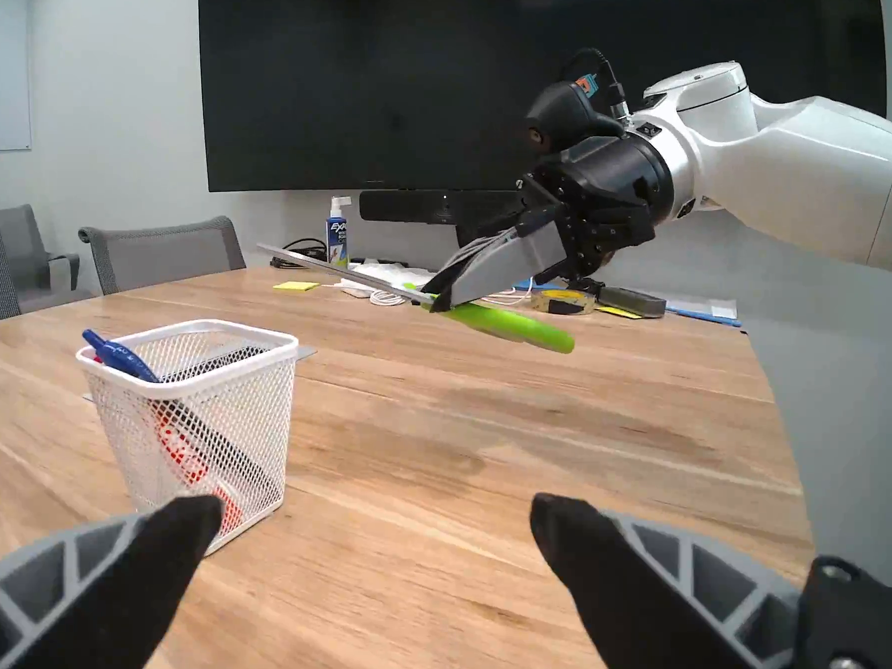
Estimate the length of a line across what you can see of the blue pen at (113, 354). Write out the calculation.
Actual size ≈ 3.8 cm
Edge pixels: (86, 341), (157, 376)
Size in the image = sqrt((157 - 86)^2 + (376 - 341)^2) = 79 px
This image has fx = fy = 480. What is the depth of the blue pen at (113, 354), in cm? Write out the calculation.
Depth = focal length * actual size / size in the image = 480 * 3.8 / 79 = 23.1 cm
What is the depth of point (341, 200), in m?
1.184
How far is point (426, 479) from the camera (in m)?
0.342
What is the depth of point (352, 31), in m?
1.088
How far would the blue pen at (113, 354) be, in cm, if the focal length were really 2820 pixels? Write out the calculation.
Depth = focal length * actual size / size in the image = 2820 * 3.8 / 79 = 135.6 cm
